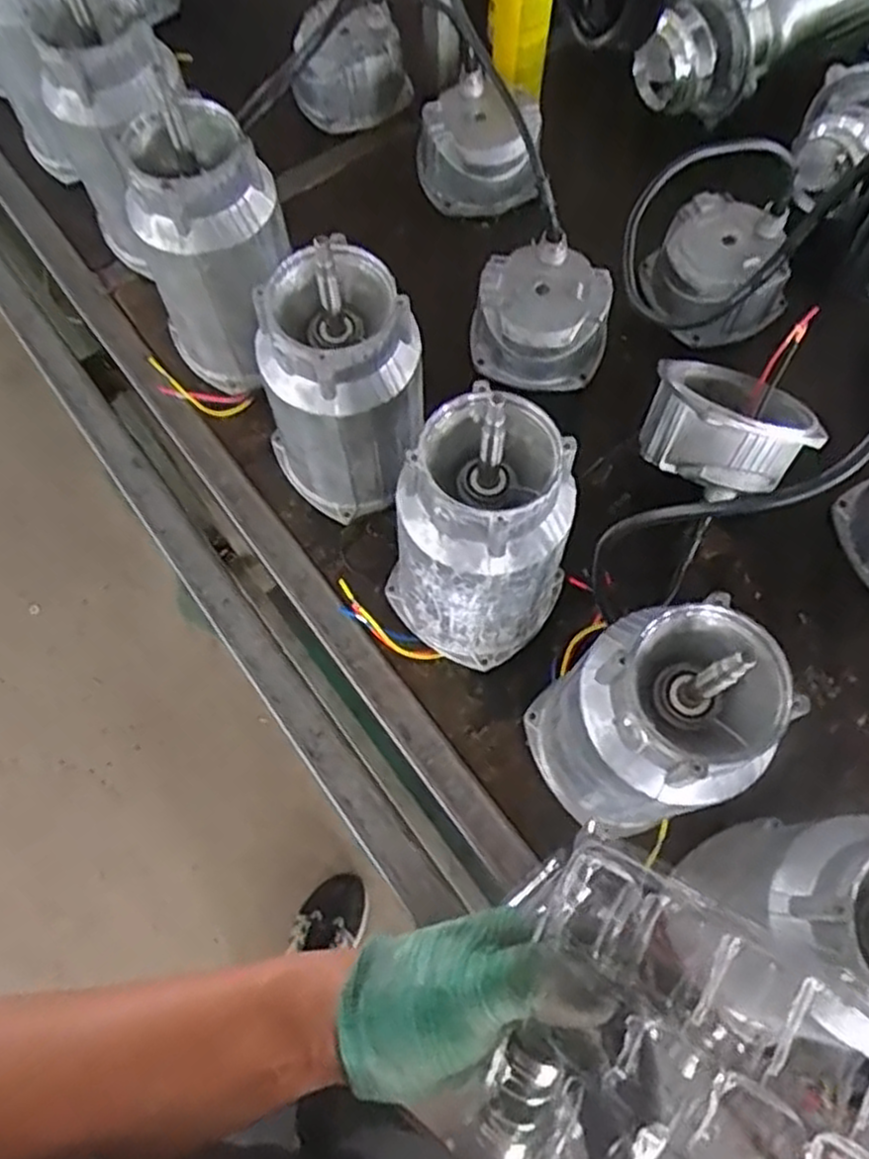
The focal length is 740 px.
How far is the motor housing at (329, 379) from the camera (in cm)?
58.9
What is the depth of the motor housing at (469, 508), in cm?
53.5
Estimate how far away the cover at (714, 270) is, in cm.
72.8
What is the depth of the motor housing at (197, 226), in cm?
64.5
